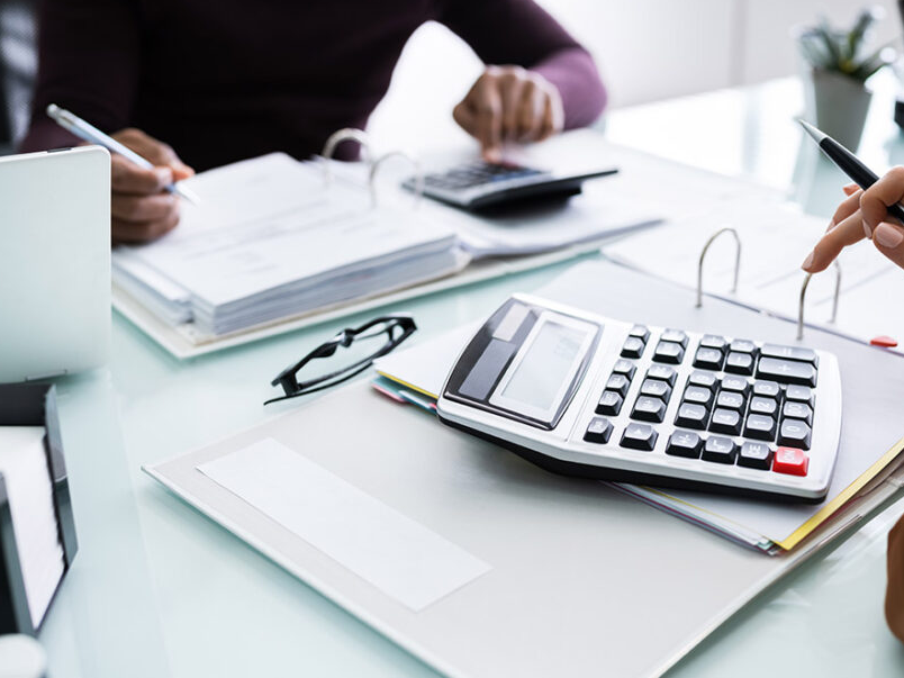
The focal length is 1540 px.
Prompt: Out of the stack of paper at (784,278) and the spot at pixel (464,472), which one is the farther away?
Response: The stack of paper at (784,278).

Prompt: Depth of the white pen at (110,145) minus depth of the white calculator at (649,401)?
Response: 25.4 centimetres.

Prompt: Distance of the black pen at (895,210) relative to the white calculator at (649,401)?
Response: 16.4 centimetres.

Prompt: which is nearer, the black pen at (895,210) or the eyeglasses at (361,336)
Response: The black pen.

Prompt: Tell me how far into the scene the spot at pixel (8,232) sits, measured from the camera.
Response: 85.2 centimetres.

